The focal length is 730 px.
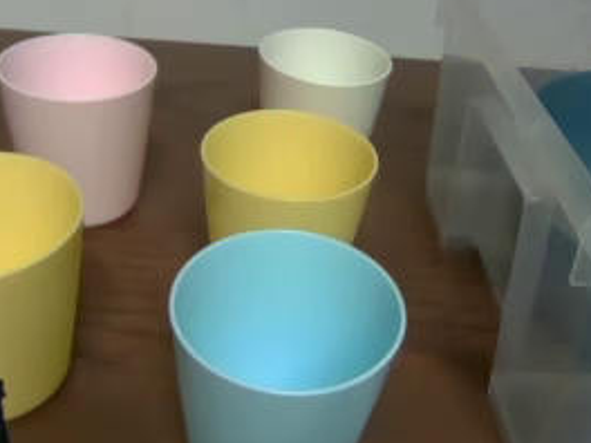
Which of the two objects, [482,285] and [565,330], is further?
[482,285]

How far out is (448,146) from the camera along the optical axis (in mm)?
412

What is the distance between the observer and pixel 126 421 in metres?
0.300

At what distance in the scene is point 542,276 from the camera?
260 mm

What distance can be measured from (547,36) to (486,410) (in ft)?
0.721

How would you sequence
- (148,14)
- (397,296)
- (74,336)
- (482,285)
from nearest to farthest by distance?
(397,296)
(74,336)
(482,285)
(148,14)

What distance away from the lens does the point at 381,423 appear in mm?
310

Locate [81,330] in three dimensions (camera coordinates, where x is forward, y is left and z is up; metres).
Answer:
(0.336, 0.094, -0.048)

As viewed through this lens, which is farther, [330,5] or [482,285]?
[330,5]

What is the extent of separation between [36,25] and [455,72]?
0.363 m

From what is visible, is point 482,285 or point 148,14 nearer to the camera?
point 482,285

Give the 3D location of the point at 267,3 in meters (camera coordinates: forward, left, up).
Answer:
(0.581, 0.022, 0.178)

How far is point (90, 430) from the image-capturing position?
295 mm

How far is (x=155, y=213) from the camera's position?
40.9cm

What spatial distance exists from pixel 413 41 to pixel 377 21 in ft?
0.122

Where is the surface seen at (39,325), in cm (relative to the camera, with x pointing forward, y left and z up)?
(27.4, 9.2, -3.7)

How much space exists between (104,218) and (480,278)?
0.669 ft

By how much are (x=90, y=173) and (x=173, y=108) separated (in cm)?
15.0

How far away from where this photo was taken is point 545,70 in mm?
421

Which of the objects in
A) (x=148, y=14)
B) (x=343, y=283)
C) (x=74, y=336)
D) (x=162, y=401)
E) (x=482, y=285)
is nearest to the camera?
(x=343, y=283)

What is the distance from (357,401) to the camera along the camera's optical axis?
0.227m

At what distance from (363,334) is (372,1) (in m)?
0.395

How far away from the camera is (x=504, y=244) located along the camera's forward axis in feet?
1.086
